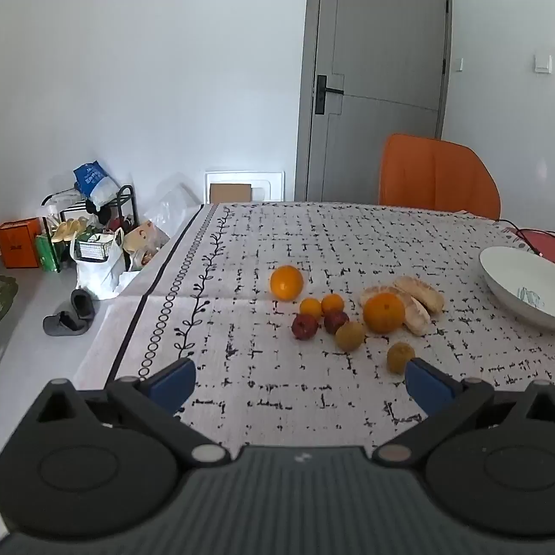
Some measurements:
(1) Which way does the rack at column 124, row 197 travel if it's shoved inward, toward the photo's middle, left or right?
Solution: right
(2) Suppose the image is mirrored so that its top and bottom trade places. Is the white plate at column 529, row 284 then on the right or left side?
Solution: right
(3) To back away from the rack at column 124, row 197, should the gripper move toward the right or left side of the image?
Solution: right
